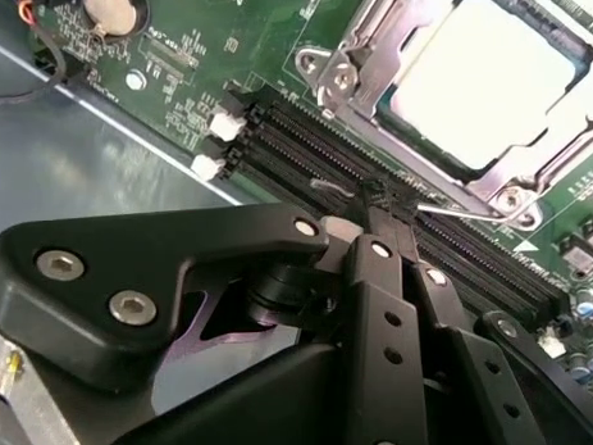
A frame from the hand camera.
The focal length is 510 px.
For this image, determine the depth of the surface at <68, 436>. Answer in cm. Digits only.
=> 6.5
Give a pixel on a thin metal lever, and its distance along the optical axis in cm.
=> <460, 212>, 18.4 cm
